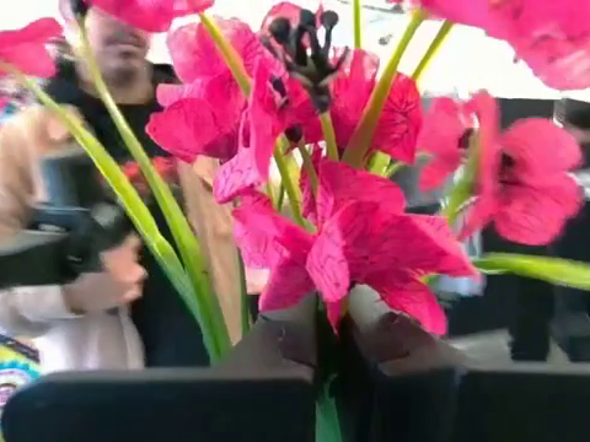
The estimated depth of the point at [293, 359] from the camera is 6.0 cm.
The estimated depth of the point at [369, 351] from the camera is 6.4 cm.
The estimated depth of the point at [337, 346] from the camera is 8.1 cm.
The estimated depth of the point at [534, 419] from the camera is 3.6 cm.
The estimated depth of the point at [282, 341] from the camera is 6.5 cm.
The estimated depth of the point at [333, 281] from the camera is 8.7 cm.
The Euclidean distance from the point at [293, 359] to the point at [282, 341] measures 0.5 cm.
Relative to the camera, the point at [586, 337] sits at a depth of 75.1 cm.
